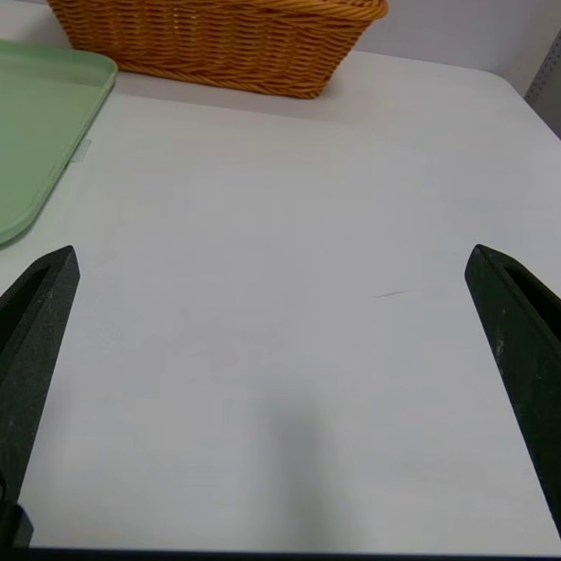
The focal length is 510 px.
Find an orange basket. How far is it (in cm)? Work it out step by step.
Position in the image: (259, 45)
Endpoints: (75, 49), (351, 49)
Apparent span = 351 - 75 = 276 px
Physical span ≈ 23.5 cm
Distance = focal length × physical span / apparent span = 510 × 23.5 / 276 = 43.4 cm
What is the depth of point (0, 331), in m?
0.090
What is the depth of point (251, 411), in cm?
21.0
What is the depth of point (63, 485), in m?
0.179
